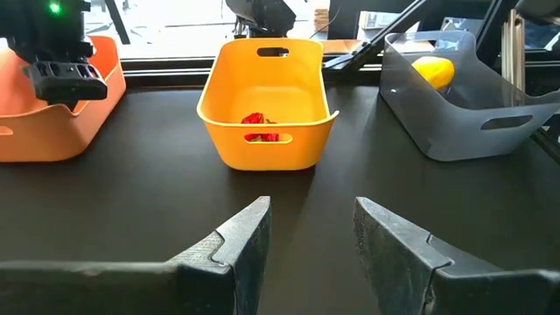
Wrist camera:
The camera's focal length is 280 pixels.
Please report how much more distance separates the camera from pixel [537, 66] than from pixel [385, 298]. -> 38.8 cm
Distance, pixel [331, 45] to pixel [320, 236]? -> 43.0 cm
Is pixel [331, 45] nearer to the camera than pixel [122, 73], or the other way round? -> pixel [122, 73]
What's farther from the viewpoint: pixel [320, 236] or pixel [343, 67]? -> pixel [343, 67]
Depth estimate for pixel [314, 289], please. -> 23.1 cm
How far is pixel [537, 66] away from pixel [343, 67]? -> 32.9 cm
